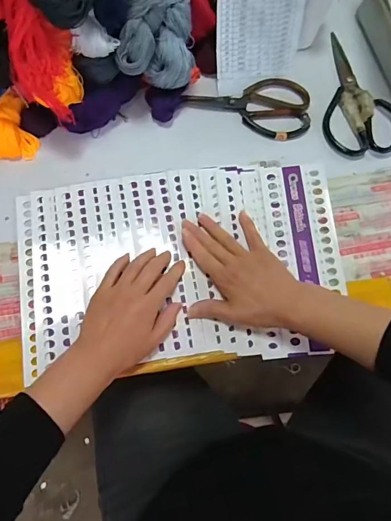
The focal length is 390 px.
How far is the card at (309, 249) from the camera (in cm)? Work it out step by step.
Opposite edges: (292, 165), (320, 354)
True span ≈ 24.4 cm
Span in pixels = sqrt((320 - 292)^2 + (354 - 165)^2) = 191 px
Distance from the camera = focal length * true span / span in pixels = 390 * 24.4 / 191 = 49.8 cm
